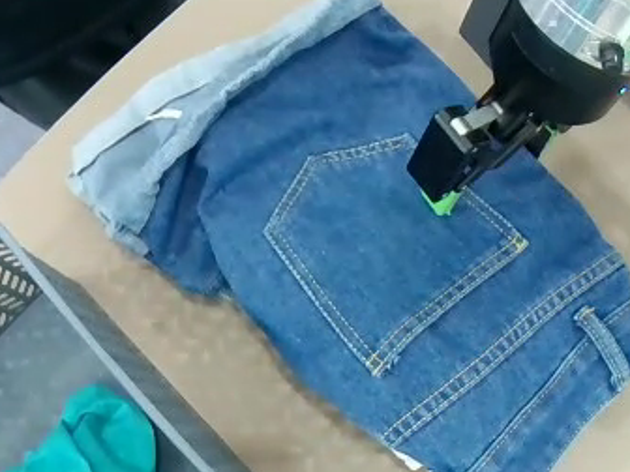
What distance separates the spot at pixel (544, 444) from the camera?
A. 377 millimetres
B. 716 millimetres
A
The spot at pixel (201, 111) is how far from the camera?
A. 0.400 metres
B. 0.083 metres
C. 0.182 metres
A
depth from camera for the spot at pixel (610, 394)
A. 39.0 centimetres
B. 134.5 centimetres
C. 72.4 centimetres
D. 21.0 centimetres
A
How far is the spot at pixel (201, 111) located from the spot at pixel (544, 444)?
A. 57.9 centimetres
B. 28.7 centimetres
B
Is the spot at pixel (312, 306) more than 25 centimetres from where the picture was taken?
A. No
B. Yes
B
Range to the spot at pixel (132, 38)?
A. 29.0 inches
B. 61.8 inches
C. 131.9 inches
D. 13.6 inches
A
